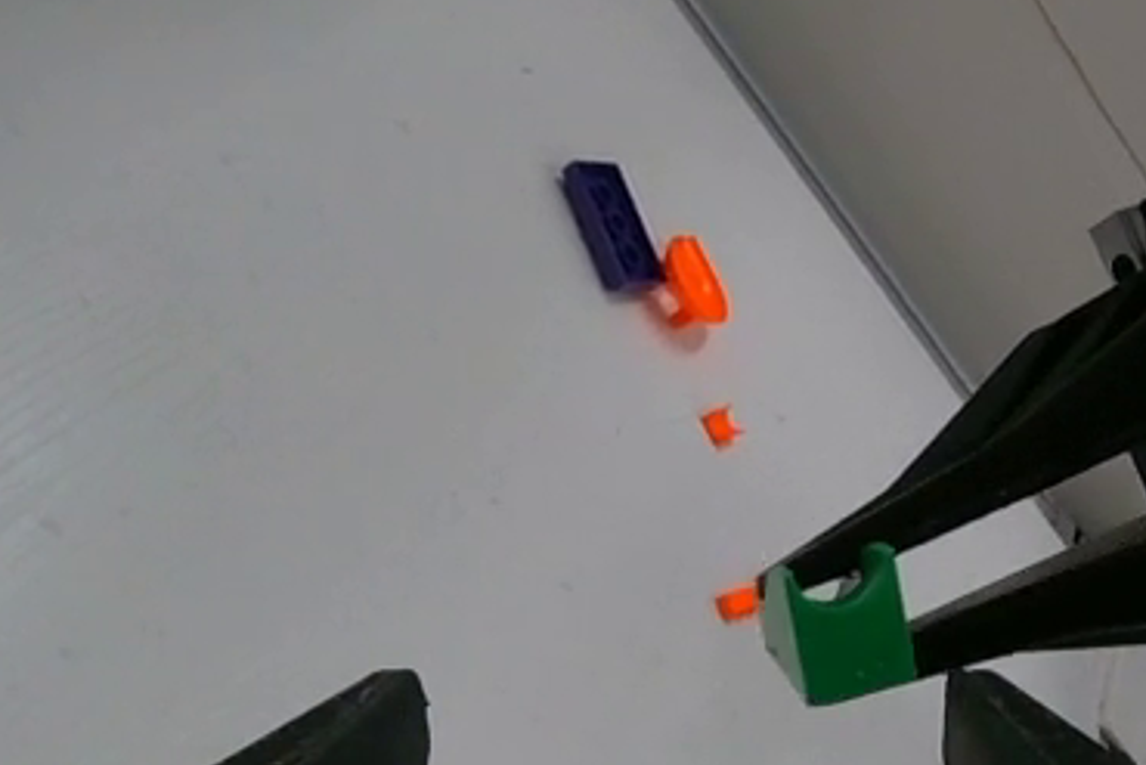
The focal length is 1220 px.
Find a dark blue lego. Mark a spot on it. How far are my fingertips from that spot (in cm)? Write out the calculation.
Where the fingertips would meet: at (676, 694), depth ≈ 14.9 cm
Dark blue lego: at (596, 187), depth ≈ 56.5 cm
Ahead = object depth - fingertip depth = 56.5 - 14.9 = 41.6 cm
Right of the fingertips ≈ -5.4 cm
Down from the fingertips ≈ -19.1 cm
Total distance = sqrt(ahead^2 + right^2 + down^2) = sqrt(41.6^2 + (-5.4)^2 + (-19.1)^2) = 46.1 cm
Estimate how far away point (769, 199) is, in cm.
70.2
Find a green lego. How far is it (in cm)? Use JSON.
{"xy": [844, 651], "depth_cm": 16.5}
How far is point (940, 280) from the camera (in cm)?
83.4
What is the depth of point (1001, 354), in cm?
86.1
